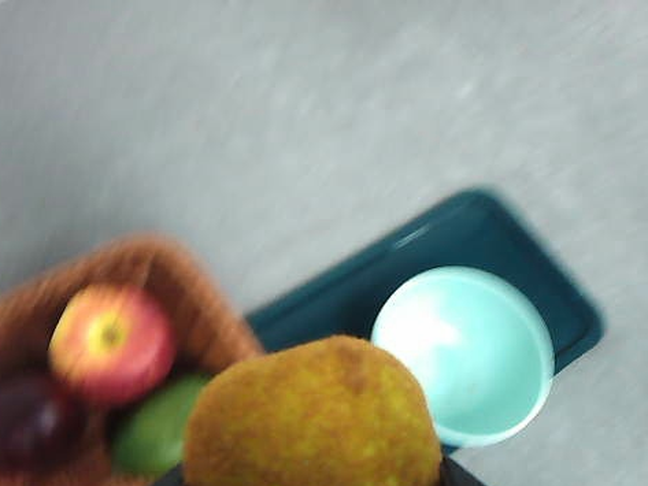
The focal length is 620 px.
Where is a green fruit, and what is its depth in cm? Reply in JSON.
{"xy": [152, 429], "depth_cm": 36.0}
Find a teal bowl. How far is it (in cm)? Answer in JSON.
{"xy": [463, 352], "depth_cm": 46.3}
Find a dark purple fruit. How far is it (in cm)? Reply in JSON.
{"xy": [23, 420], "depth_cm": 34.5}
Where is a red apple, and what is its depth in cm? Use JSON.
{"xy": [113, 344], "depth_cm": 35.7}
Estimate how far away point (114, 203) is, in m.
0.477
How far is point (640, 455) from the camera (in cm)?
46.9
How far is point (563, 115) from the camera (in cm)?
57.4
